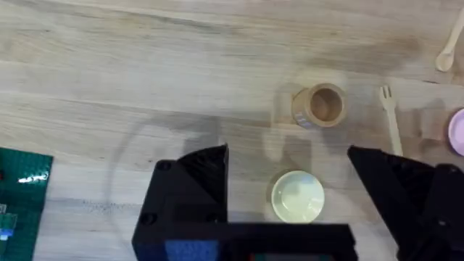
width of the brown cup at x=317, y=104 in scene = 69 millimetres.
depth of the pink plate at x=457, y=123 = 413 millimetres.
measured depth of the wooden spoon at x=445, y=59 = 417 millimetres.
